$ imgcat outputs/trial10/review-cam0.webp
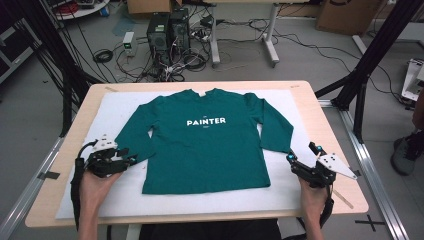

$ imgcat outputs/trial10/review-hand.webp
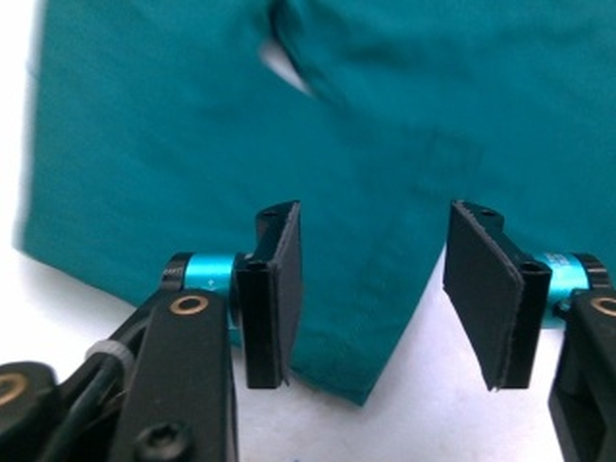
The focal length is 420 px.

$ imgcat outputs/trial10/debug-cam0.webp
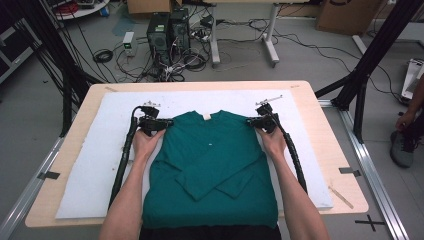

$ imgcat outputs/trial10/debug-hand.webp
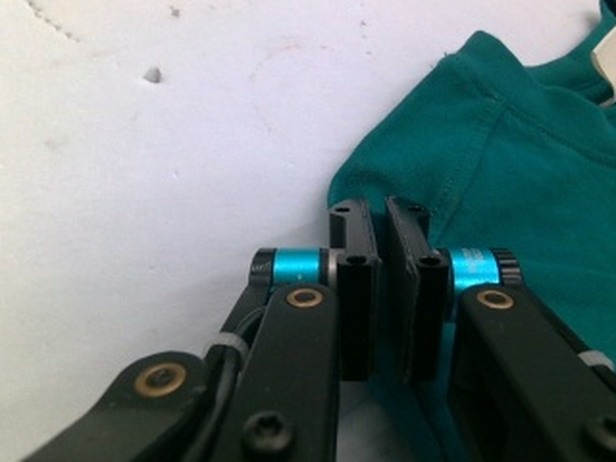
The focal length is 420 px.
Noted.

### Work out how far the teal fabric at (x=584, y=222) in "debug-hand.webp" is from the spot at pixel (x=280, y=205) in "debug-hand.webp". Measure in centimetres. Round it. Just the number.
10

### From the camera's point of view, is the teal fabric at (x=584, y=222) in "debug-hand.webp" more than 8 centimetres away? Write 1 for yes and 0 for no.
1

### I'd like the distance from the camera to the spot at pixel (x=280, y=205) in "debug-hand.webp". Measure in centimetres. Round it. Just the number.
12

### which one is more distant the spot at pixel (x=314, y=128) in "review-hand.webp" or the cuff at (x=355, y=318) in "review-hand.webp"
spot at pixel (x=314, y=128) in "review-hand.webp"

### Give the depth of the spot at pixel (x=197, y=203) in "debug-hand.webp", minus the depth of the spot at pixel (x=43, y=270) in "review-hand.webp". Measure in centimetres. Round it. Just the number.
-3

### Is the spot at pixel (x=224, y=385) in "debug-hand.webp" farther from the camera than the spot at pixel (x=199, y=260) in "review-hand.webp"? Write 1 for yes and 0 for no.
0

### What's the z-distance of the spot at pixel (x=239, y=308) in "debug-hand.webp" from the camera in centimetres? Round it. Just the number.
8

